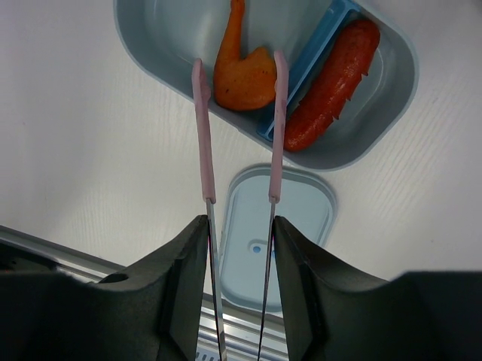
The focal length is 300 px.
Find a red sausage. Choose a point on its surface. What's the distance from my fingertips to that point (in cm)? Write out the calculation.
Where the fingertips would meet: pixel (240, 222), depth ≈ 14.9 cm
Red sausage: pixel (350, 58), depth ≈ 18.3 cm
Ahead = object depth − fingertip depth = 18.3 − 14.9 = 3.4 cm
Right of the fingertips ≈ 6.8 cm
Down from the fingertips ≈ -9.8 cm
Straight-line distance = √(ahead² + right² + down²) = √(3.4² + 6.8² + (-9.8)²) = 12.4 cm
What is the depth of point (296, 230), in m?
0.120
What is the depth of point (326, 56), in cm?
19.8
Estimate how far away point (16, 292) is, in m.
0.033
